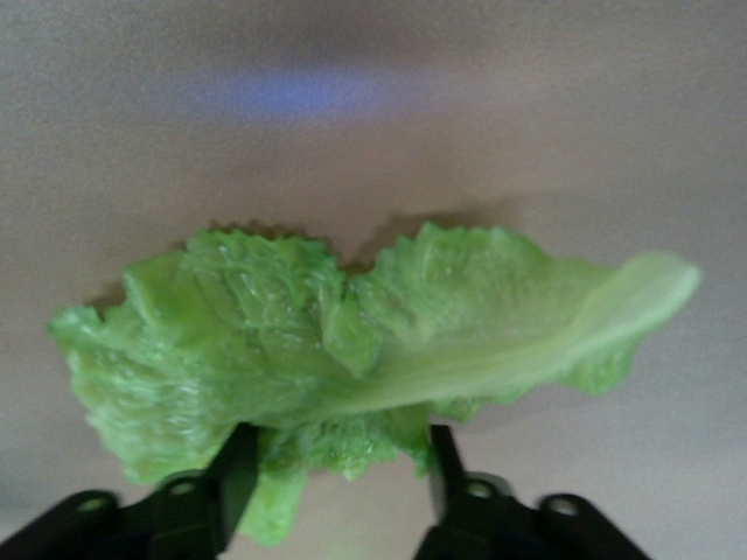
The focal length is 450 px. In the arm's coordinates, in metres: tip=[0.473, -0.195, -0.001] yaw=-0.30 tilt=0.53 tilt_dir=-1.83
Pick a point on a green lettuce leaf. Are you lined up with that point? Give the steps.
Green lettuce leaf: at (237, 327)
Where the gripper would land: (346, 446)
Offset right in the picture ≈ -0.024 m
Offset up in the picture ≈ 0.069 m
Picture right, in the arm's axes = (cos(yaw), sin(yaw)) = (cos(-0.30), sin(-0.30)) = (0.955, -0.296)
Picture up, in the arm's axes = (-sin(yaw), cos(yaw)) = (0.296, 0.955)
Move = offset right × picture right + offset up × picture up = -0.024 × (0.955, -0.296) + 0.069 × (0.296, 0.955) = (-0.002, 0.073) m
Target = tip + move = (0.473, -0.195) + (-0.002, 0.073) = (0.471, -0.122) m
Length of the move = √((-0.002)² + 0.073²) = 0.073 m
Lined up (within 0.02 m)? 0.073 ≥ 0.02, so no
